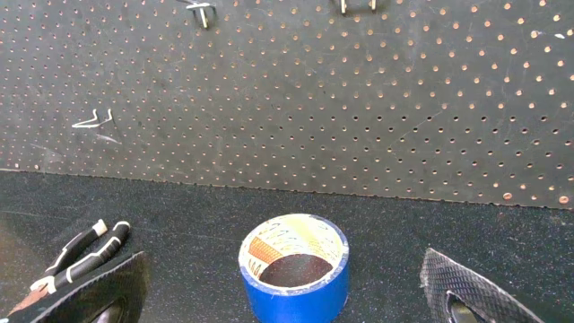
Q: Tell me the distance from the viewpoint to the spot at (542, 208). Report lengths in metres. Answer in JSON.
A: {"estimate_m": 0.329}
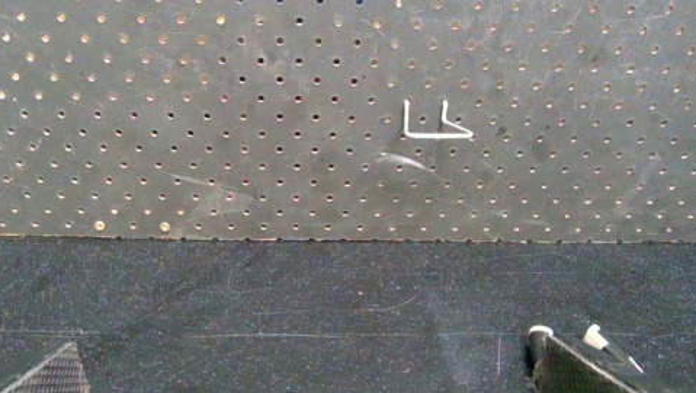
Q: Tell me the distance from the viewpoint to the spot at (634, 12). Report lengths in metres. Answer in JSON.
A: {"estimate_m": 0.333}
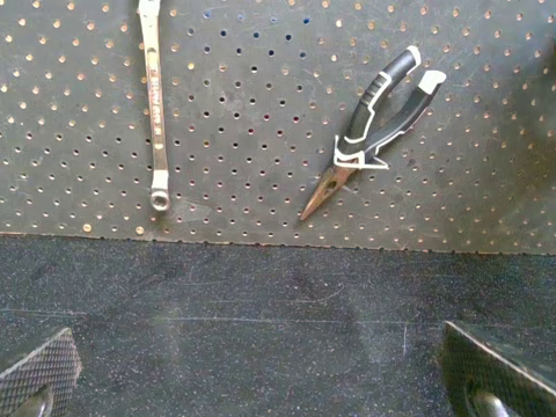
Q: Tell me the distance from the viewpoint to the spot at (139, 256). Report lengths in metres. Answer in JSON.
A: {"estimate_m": 0.355}
